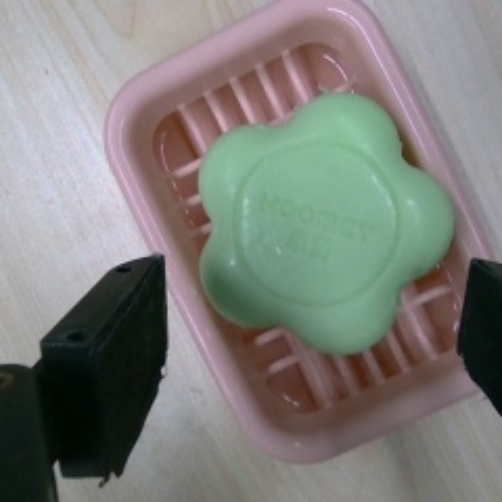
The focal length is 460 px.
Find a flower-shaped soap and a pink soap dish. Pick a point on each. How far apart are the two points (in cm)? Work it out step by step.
Flower-shaped soap: pixel (333, 218), depth ≈ 10.5 cm
Pink soap dish: pixel (316, 402), depth ≈ 13.9 cm
Difference across the image ≈ 5.4 cm
Depth difference = 13.9 − 10.5 = 3.4 cm
Distance = √(difference across the image² + depth difference²) = √(5.4² + 3.4²) = 6.4 cm
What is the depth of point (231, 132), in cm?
11.2
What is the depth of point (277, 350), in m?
0.142
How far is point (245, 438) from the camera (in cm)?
16.4
